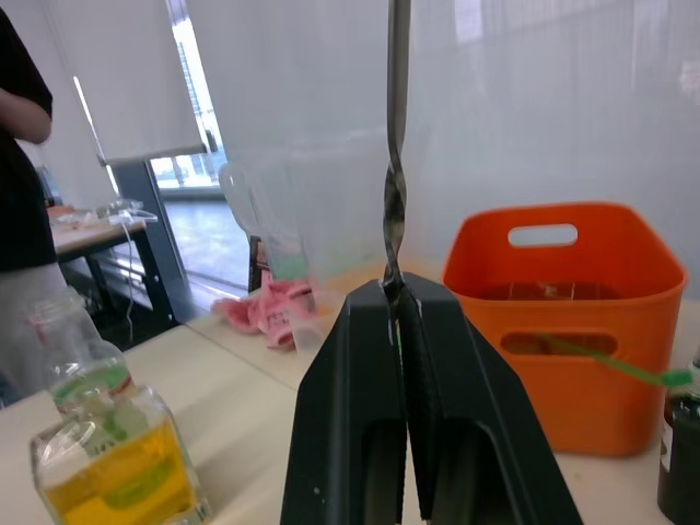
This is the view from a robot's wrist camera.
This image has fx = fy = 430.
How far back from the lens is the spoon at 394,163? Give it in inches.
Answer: 3.6 inches
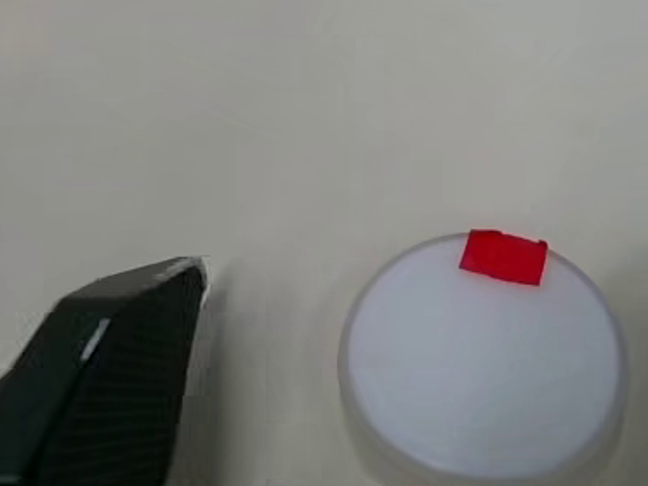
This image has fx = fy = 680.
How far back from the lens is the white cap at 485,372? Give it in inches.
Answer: 3.3 inches
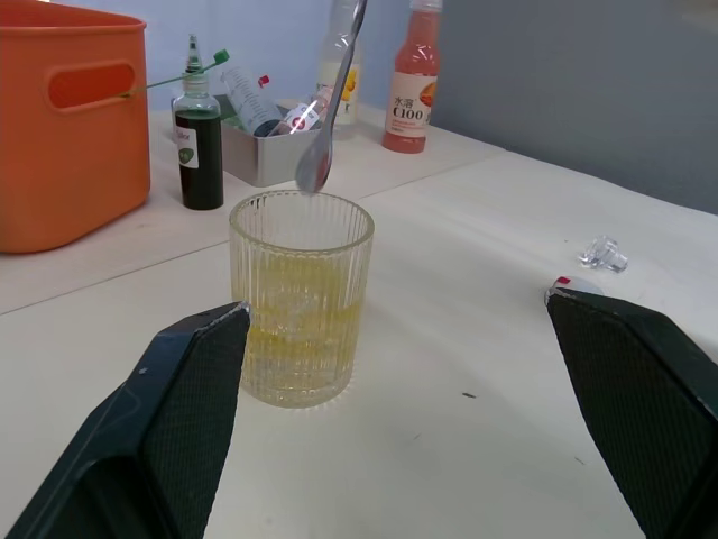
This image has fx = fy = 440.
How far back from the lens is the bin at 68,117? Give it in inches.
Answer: 11.3 inches
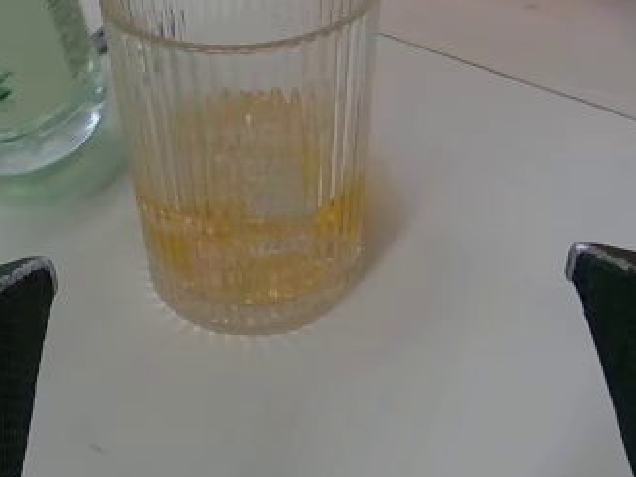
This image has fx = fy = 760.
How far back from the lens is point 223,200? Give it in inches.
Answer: 7.5 inches
